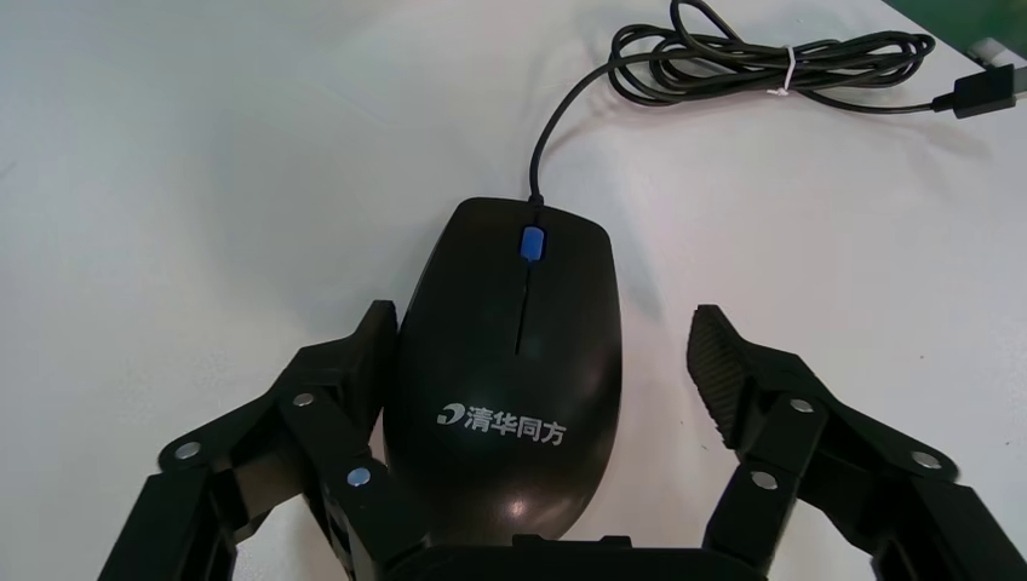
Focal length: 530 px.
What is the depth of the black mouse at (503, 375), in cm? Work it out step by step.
Real size: about 6.1 cm
Edge pixels: (397, 359), (619, 394)
Size in pixels = sqrt((619 - 397)^2 + (394 - 359)^2) = 225 px
Depth = focal length * real size / size in pixels = 530 * 6.1 / 225 = 14.4 cm
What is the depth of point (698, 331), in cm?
15.2
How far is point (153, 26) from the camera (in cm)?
20.9
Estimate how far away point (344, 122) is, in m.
0.20
